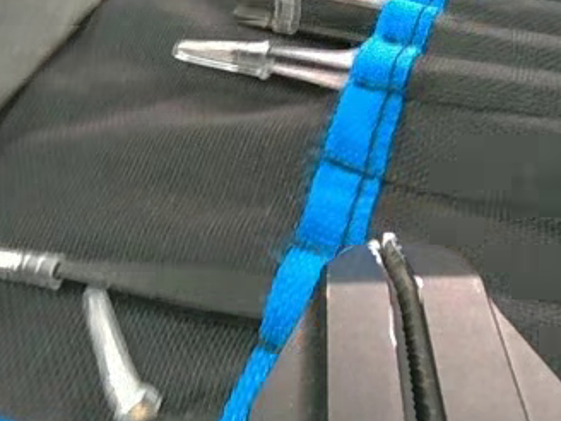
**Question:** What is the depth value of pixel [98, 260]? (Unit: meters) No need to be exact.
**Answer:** Approximately 0.13 meters.

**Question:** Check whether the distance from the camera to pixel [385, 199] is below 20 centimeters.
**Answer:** yep

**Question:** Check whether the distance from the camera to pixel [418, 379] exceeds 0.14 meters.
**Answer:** nope

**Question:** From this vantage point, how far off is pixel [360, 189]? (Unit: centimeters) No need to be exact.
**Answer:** 13 centimeters.

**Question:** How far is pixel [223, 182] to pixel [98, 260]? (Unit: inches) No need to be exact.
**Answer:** I'd say 1 inch.

